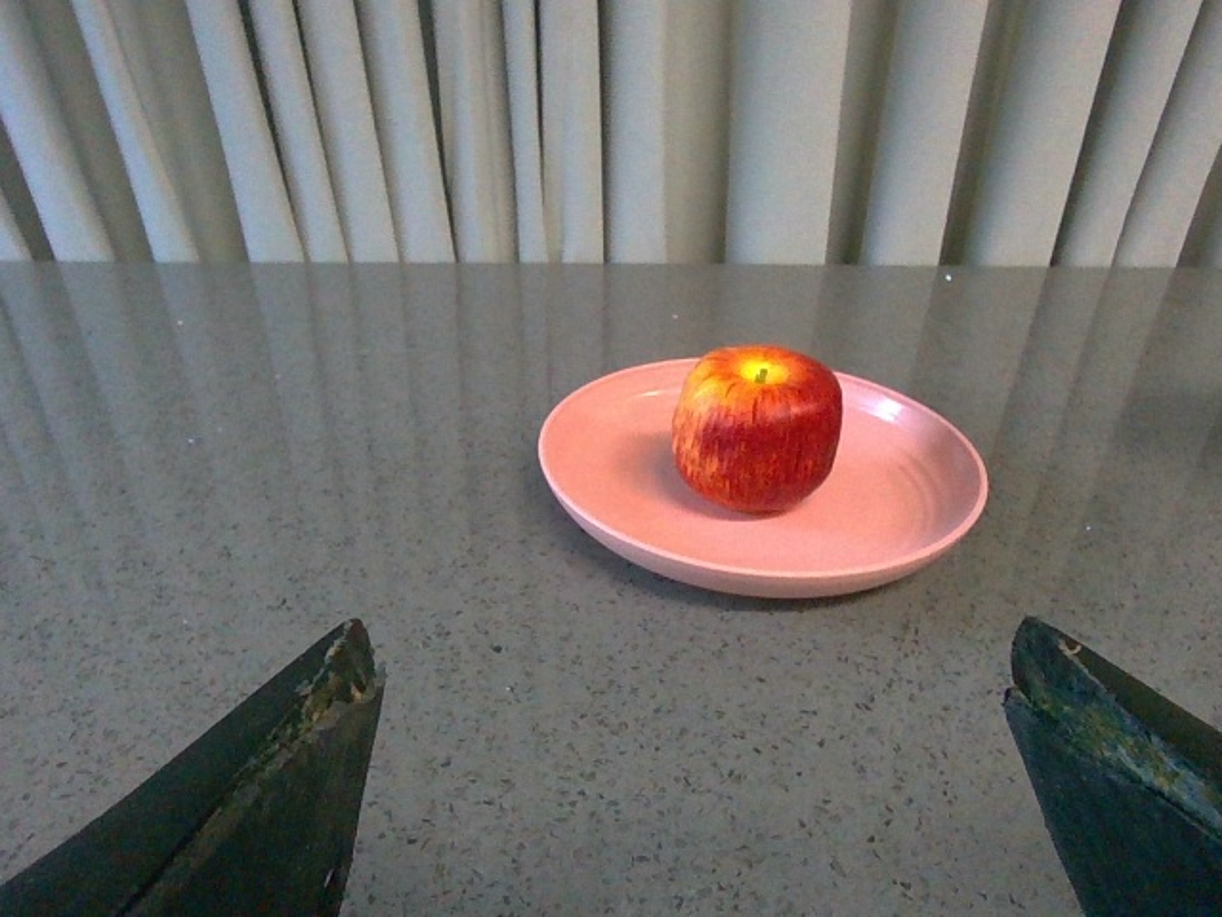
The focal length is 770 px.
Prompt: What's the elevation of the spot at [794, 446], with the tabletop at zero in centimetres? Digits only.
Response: 4.9

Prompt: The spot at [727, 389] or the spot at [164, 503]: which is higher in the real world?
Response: spot at [727, 389]

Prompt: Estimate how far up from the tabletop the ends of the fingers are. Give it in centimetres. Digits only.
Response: 11.7

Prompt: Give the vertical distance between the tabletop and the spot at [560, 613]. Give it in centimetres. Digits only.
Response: 0.0

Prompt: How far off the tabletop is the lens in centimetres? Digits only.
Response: 18.5

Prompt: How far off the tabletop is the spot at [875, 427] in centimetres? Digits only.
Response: 1.7

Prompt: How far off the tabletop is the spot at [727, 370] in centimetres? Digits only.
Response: 7.0

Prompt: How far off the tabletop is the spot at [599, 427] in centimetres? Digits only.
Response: 1.7

